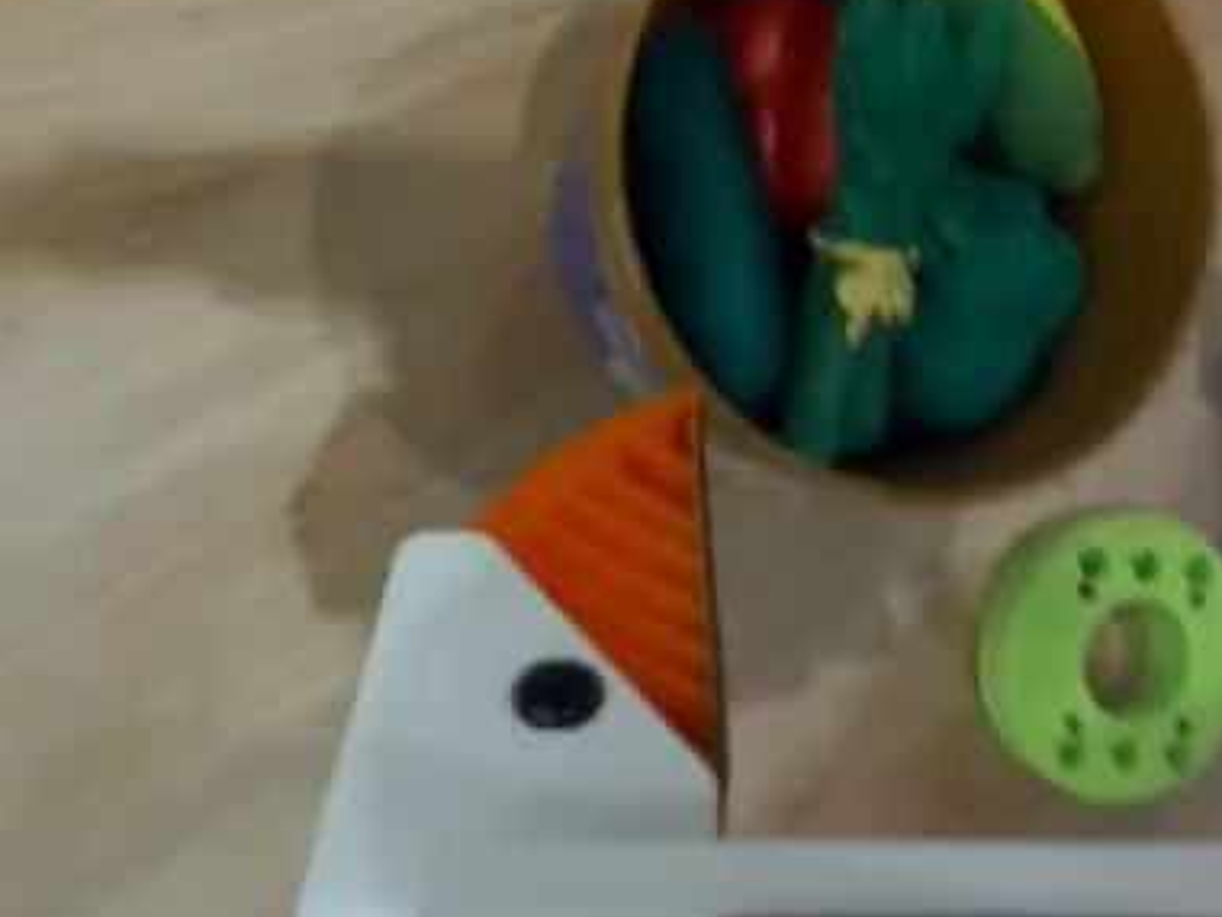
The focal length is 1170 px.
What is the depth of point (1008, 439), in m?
0.269
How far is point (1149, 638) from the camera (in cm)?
36.3
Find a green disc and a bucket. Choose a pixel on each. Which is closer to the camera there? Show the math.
Green disc: pixel (1114, 596), depth ≈ 34.4 cm
Bucket: pixel (1143, 220), depth ≈ 27.4 cm
Comparison: 27.4 < 34.4
Answer: bucket
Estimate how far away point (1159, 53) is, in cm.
25.9
